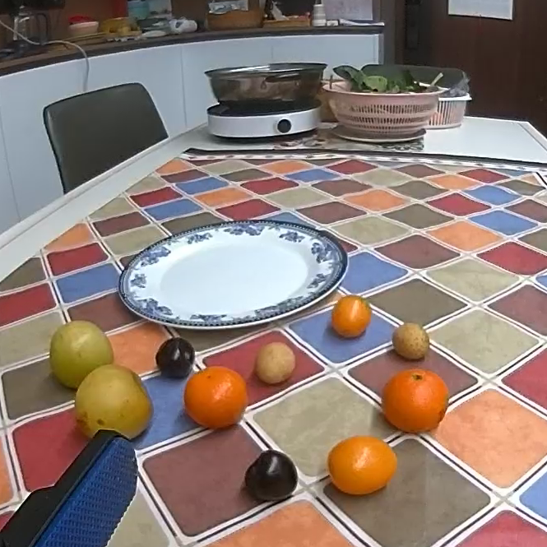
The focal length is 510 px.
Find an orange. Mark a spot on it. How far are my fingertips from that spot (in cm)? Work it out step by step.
Where the fingertips would meet: pixel (350, 423), depth: about 12.9 cm
Orange: pixel (361, 463), depth: about 24.6 cm
Forward = object depth - fingertip depth = 24.6 - 12.9 = 11.7 cm
Right of the fingertips: about 0.7 cm
Down from the fingertips: about 5.5 cm
Straight-line distance = sqrt(forward^2 + right^2 + down^2) = sqrt(11.7^2 + 0.7^2 + 5.5^2) = 12.9 cm
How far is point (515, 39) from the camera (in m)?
2.239
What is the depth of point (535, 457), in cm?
27.5
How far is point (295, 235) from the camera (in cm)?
53.8
